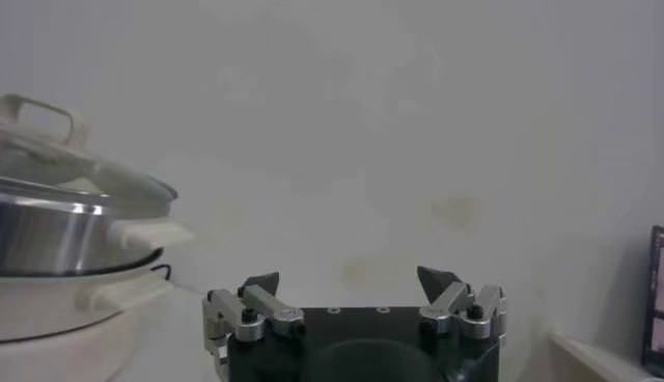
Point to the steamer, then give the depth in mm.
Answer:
(61,234), 278 mm

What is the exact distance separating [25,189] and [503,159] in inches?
26.24

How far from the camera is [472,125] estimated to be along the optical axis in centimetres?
62.6

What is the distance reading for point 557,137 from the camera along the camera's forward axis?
0.626m

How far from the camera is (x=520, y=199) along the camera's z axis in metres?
0.637

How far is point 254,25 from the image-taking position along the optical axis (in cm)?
62.8

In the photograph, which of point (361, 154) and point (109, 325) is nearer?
point (109, 325)

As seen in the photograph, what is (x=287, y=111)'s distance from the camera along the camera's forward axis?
25.11 inches

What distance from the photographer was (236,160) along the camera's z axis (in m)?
0.663

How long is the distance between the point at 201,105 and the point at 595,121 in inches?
29.09

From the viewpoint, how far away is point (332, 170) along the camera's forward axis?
0.643 meters

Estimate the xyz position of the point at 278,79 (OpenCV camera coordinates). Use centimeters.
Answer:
(-10.4, -21.8, 63.3)

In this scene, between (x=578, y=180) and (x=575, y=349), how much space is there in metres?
0.300

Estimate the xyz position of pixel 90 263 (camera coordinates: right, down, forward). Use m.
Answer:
(-0.215, 0.058, 0.299)

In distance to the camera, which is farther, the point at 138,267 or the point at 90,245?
the point at 138,267

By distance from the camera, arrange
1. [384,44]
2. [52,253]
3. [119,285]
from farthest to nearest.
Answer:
[384,44], [119,285], [52,253]

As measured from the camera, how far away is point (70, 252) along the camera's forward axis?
0.285m

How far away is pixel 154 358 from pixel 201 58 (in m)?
0.514
